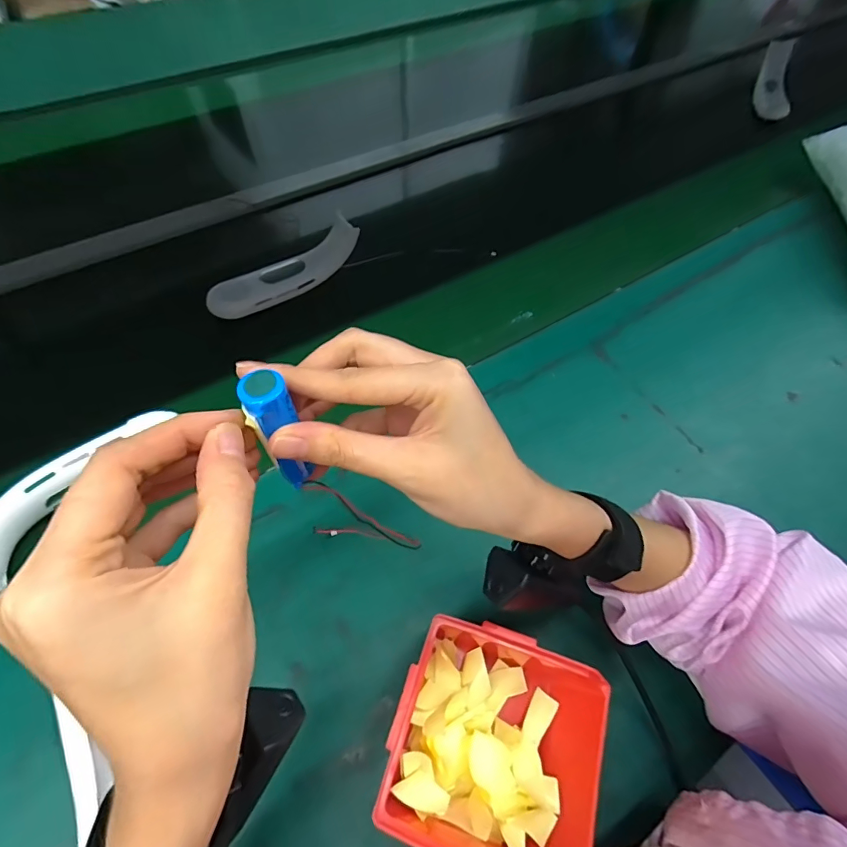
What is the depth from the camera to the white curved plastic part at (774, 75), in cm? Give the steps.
Opposite edges: (777, 40), (770, 121)
True size across the view ≈ 14.5 cm
Apparent size = √((777 − 770)² + (121 − 40)²) = 81 px
Focal length ≈ 450 px
Depth = focal length × true size / apparent size = 450 × 14.5 / 81 = 80.6 cm
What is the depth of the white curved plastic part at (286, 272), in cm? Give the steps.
Opposite edges: (213, 315), (359, 230)
True size across the view ≈ 20.9 cm
Apparent size = √((359 − 213)² + (315 − 230)²) = 169 px
Depth = focal length × true size / apparent size = 450 × 20.9 / 169 = 55.7 cm
